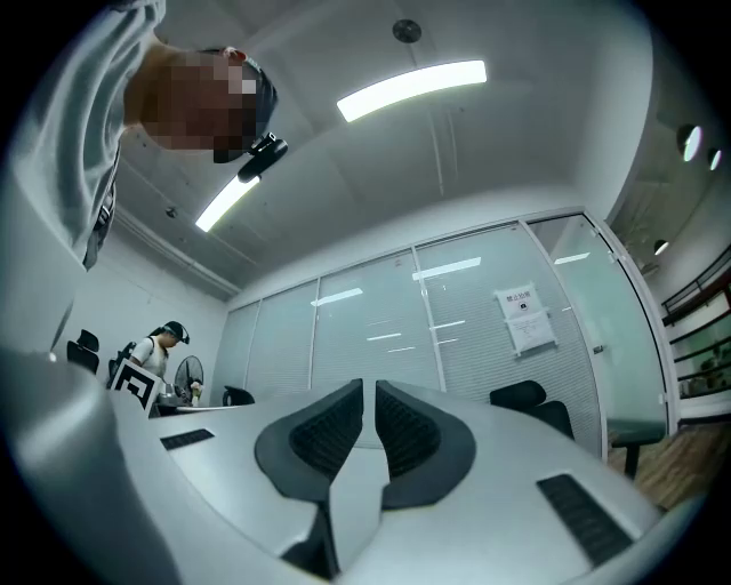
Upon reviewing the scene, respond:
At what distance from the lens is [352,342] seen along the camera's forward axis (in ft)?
4.977

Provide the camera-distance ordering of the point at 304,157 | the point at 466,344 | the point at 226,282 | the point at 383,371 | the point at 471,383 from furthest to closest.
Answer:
the point at 226,282 > the point at 304,157 > the point at 383,371 > the point at 466,344 > the point at 471,383

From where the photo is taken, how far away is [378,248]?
1.947 m

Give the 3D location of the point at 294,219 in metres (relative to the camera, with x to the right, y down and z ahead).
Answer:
(-1.323, -1.299, 2.832)

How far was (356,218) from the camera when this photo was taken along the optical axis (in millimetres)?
2425

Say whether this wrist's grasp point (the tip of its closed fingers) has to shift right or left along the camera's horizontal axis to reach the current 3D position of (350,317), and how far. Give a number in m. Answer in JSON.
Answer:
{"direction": "left", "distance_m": 0.165}

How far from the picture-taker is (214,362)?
2285mm

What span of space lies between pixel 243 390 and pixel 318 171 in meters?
2.757

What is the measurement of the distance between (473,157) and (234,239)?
4.589 meters

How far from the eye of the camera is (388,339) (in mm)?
1398

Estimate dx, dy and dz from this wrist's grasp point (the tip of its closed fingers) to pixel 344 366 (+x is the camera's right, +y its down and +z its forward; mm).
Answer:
(-198, 596, 1329)

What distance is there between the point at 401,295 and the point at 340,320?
639 mm

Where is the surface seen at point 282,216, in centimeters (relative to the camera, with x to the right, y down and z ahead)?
(-151.5, -134.9, 275.1)

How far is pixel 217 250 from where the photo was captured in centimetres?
295.3

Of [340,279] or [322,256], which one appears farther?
[322,256]

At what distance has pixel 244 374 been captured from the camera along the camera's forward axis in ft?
6.170

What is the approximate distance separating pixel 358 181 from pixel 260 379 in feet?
9.915

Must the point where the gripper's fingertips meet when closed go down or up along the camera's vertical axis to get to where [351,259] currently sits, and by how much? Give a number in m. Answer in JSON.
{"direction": "up", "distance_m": 0.439}

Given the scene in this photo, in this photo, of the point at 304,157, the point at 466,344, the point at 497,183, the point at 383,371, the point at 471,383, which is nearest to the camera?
the point at 471,383

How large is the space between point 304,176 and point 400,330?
255.2 cm

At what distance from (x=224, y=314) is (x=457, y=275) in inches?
154.88

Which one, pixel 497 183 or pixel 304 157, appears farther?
pixel 304 157

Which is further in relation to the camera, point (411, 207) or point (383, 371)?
point (411, 207)

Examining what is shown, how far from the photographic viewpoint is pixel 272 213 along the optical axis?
105.23 inches

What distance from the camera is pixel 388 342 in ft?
4.548

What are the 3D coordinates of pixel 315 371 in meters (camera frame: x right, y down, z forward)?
(-0.492, 0.757, 1.515)

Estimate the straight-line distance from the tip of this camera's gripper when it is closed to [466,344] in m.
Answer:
1.311
